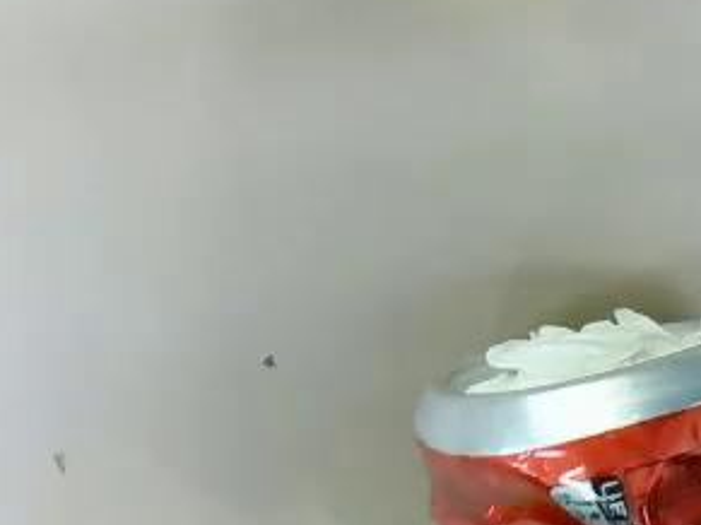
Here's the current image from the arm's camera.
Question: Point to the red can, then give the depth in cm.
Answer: (608, 523), 9.6 cm

